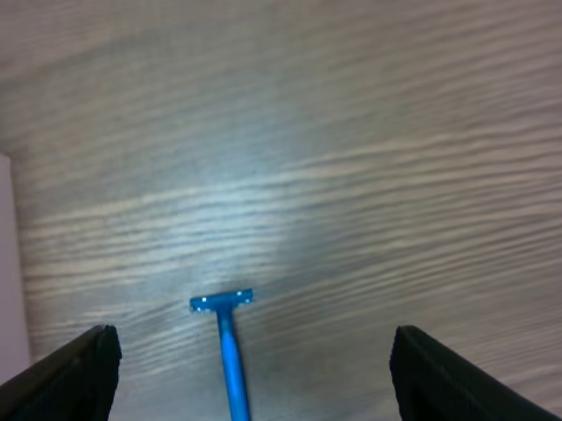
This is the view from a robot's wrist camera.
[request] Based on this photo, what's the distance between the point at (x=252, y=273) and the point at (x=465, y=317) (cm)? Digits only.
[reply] 14.4
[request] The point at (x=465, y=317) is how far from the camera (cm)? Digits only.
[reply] 26.1
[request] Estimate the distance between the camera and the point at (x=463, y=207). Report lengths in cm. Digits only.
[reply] 26.9
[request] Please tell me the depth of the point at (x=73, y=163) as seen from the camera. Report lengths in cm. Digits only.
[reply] 24.9
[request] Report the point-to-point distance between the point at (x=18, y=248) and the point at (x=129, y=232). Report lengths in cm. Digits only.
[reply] 7.5
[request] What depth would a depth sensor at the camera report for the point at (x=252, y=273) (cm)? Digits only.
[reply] 25.1
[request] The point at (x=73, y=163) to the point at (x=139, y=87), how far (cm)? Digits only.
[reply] 7.0
